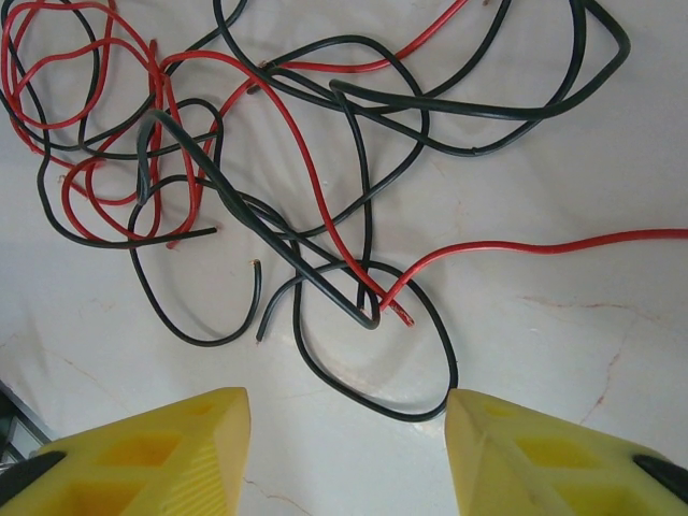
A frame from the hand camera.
camera-to-spot at (568, 115) distance ... 15.4 centimetres.
the spot at (198, 214) farther than the spot at (446, 362) by ... 5.7 centimetres.
the spot at (485, 283) z distance from camera ... 16.7 centimetres.
the spot at (545, 317)–the spot at (42, 141) distance ... 32.1 centimetres.
the spot at (42, 141) z-depth ... 28.1 centimetres.
